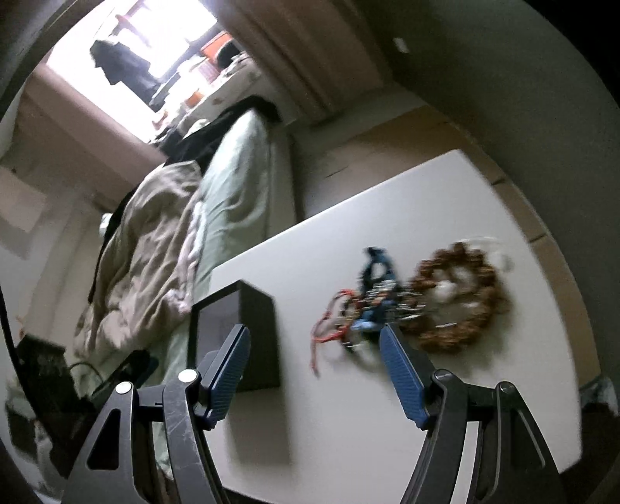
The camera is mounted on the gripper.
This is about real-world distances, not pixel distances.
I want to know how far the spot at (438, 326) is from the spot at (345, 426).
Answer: Approximately 122 millimetres
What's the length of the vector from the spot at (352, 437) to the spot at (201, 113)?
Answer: Approximately 1857 millimetres
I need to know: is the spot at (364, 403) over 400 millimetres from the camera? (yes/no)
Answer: No
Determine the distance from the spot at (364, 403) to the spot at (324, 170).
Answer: Approximately 1139 millimetres
